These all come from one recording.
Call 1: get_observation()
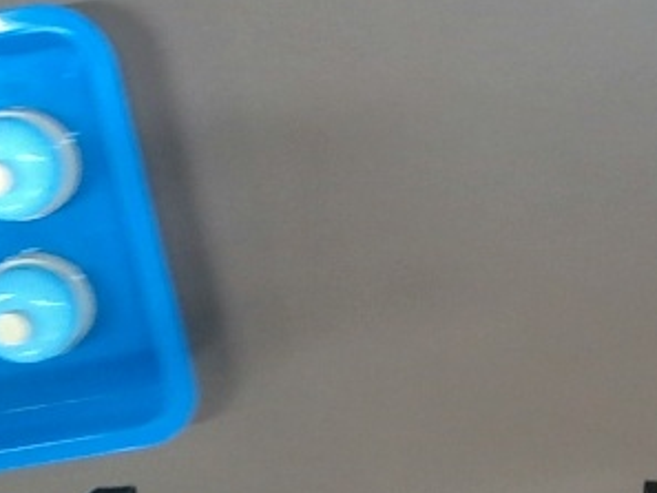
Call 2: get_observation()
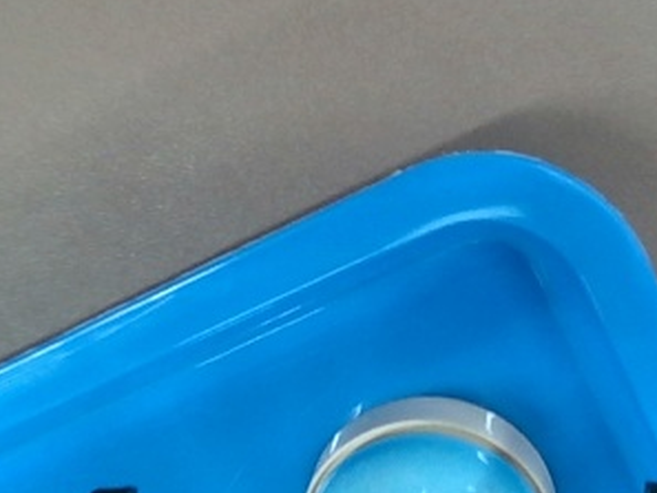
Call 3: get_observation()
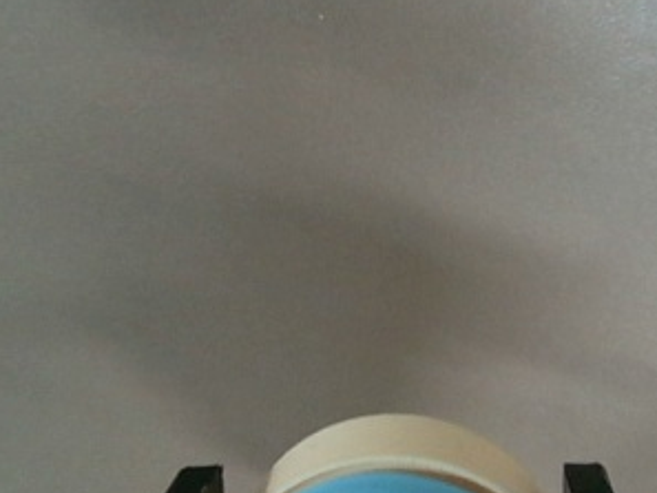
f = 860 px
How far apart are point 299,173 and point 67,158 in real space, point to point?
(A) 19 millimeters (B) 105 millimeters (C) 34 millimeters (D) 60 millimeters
D
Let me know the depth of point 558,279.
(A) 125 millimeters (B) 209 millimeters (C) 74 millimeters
B
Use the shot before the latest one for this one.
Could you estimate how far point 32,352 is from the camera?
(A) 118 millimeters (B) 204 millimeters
B
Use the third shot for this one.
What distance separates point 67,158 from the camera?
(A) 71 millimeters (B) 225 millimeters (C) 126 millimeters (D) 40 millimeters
B
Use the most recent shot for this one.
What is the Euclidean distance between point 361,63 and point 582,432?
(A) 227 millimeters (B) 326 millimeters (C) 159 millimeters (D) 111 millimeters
D
